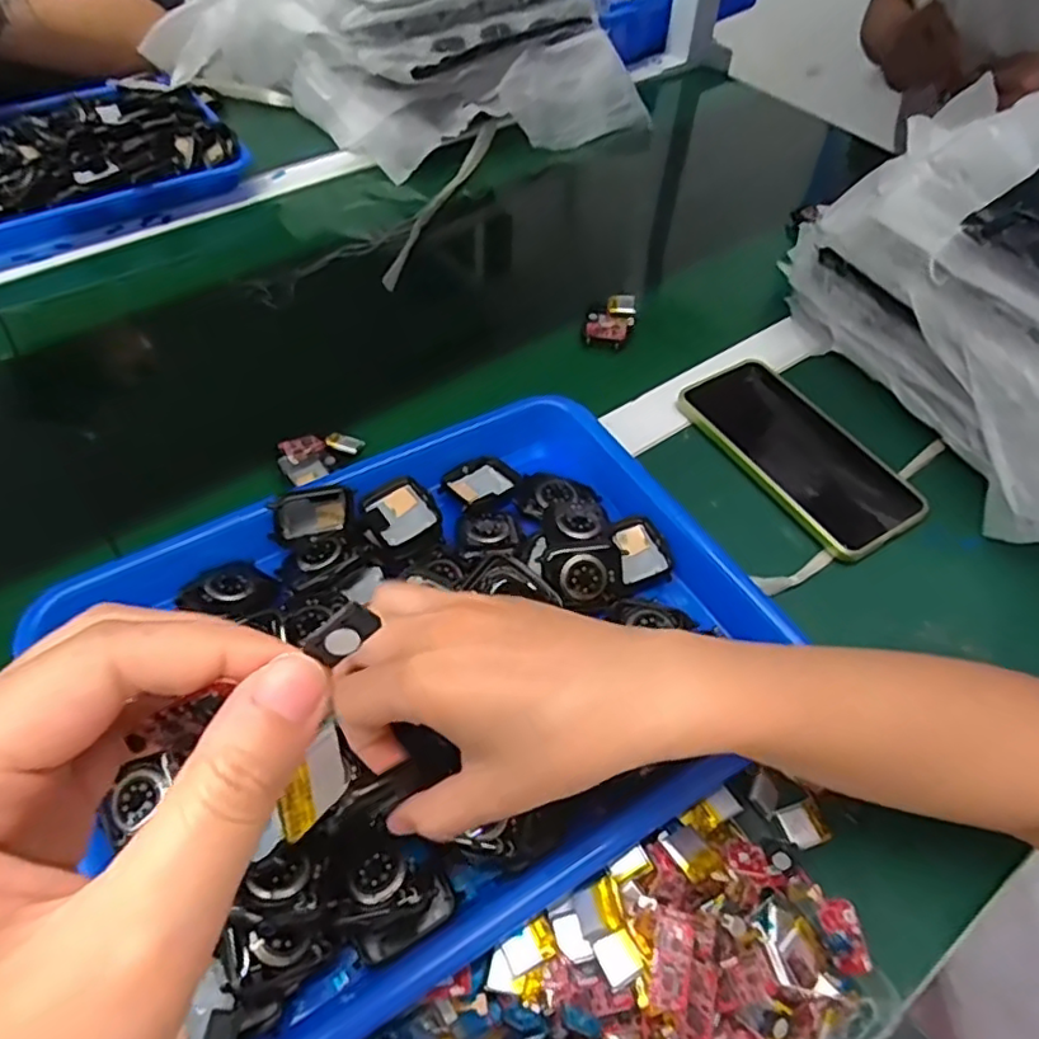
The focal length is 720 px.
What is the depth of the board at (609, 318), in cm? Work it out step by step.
Endpoints: (616, 294), (615, 349)
True size ≈ 4.2 cm
Apparent size = √((616 − 615)² + (349 − 294)²) = 55 px
Distance from the camera = focal length × true size ÷ apparent size = 720 × 4.2 ÷ 55 = 55.0 cm
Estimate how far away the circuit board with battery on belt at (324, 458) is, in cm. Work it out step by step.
Endpoints: (280, 472), (362, 440)
True size ≈ 5.6 cm
Apparent size = √((362 − 280)² + (472 − 440)²) = 88 px
Distance from the camera = focal length × true size ÷ apparent size = 720 × 5.6 ÷ 88 = 45.8 cm
